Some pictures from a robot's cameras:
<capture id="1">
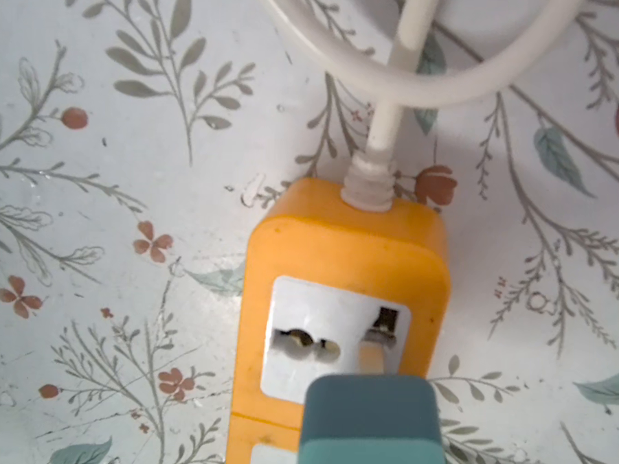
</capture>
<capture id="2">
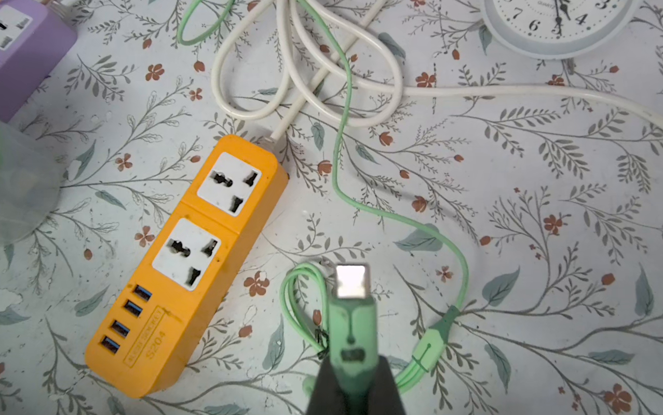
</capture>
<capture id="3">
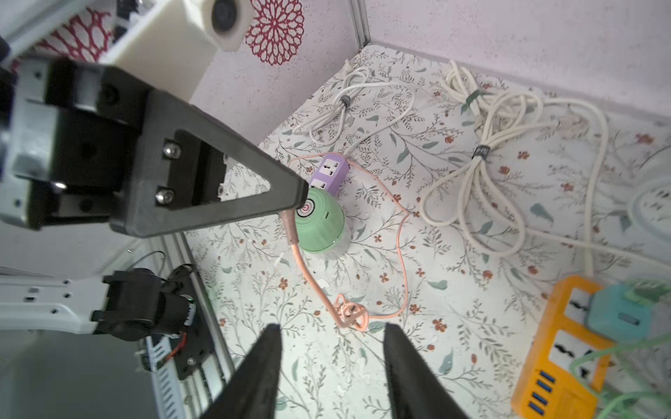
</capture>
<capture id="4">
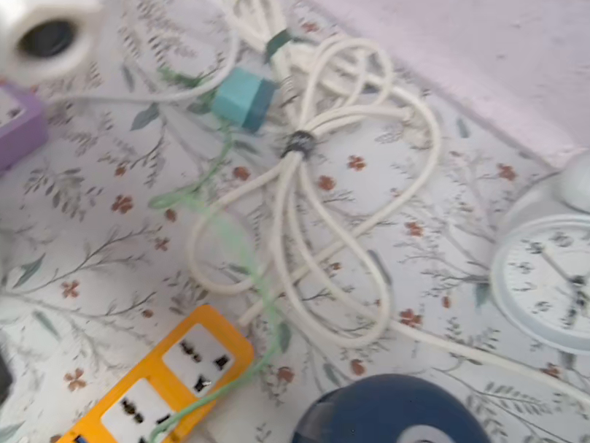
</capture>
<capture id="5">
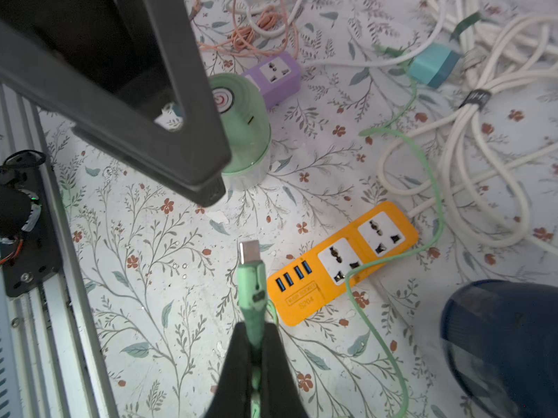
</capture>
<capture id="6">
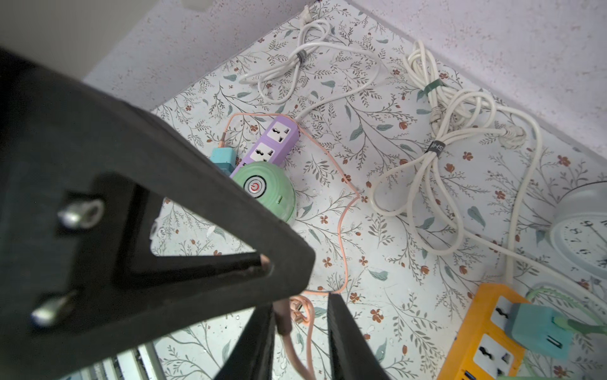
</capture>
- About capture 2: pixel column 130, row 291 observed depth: 0.234m
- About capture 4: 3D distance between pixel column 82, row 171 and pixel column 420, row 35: 0.389m
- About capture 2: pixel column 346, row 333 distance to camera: 0.082m
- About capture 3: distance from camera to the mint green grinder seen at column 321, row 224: 0.328m
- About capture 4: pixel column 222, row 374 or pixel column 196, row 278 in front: pixel column 222, row 374
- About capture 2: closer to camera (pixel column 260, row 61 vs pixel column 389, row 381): pixel column 389, row 381
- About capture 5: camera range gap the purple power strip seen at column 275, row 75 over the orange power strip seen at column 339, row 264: 0.075m
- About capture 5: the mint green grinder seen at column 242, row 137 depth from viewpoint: 0.211m
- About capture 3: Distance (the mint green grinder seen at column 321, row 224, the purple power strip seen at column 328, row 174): 0.161m
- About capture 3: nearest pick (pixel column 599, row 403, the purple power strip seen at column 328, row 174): pixel column 599, row 403
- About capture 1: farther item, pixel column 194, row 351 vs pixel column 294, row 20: pixel column 194, row 351
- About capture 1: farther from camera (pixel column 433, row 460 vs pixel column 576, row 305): pixel column 576, row 305
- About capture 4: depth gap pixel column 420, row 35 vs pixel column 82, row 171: 0.206m
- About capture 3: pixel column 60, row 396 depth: 0.468m
